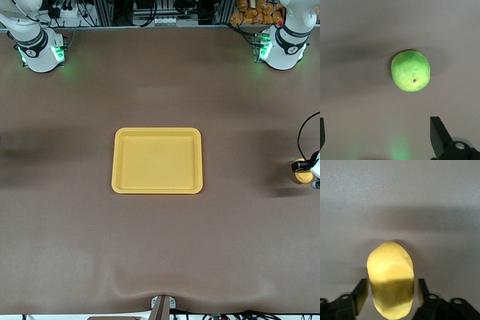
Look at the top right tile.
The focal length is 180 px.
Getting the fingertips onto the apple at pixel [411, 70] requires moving 5.3 centimetres right, 1.0 centimetres up and 17.5 centimetres forward.
